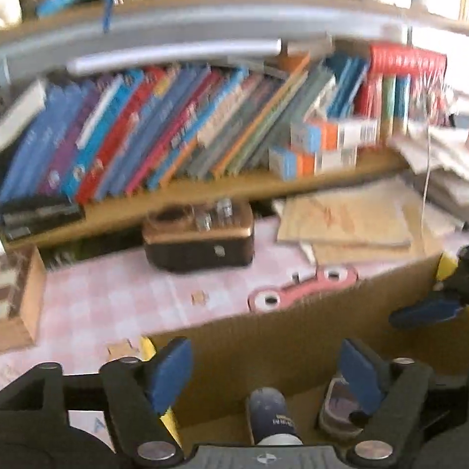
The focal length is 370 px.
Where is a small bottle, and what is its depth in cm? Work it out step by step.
Pixel: (271, 425)
Edges: (247, 423), (288, 414)
Apparent span = √((288 − 247)² + (423 − 414)²) = 42 px
Actual span ≈ 2.7 cm
Depth = focal length × actual span ÷ apparent span = 370 × 2.7 ÷ 42 = 23.8 cm
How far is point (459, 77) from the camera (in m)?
0.679
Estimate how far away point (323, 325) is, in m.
0.251
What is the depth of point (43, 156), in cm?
44.0
